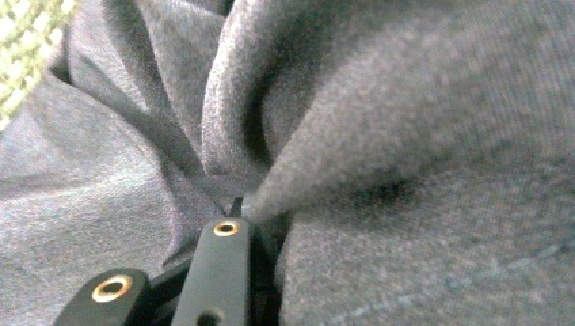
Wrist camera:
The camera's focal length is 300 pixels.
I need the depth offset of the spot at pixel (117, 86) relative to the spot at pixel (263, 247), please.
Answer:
Roughly 3.1 inches
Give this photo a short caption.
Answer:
Gripper in folds of grey cloth
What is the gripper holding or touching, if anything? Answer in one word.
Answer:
Fabric
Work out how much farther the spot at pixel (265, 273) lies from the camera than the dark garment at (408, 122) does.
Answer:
Roughly 1.0 inches
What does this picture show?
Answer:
A close-up of a black gripper with brass-coloured rings at its joints, reaching into rumpled dark grey cloth, with a pale yellow-green woven surface in the top left corner.
